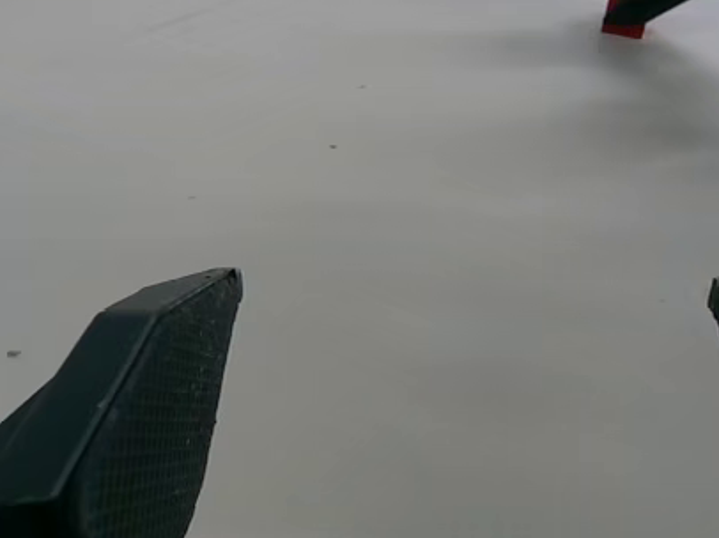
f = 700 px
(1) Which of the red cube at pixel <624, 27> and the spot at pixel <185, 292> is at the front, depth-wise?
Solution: the spot at pixel <185, 292>
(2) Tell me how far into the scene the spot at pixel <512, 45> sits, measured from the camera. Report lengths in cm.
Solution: ~44.5 cm
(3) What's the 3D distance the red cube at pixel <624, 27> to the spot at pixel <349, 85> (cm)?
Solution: ~21.5 cm
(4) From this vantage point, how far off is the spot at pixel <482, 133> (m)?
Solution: ~0.340 m
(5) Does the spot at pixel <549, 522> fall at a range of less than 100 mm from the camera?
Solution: no
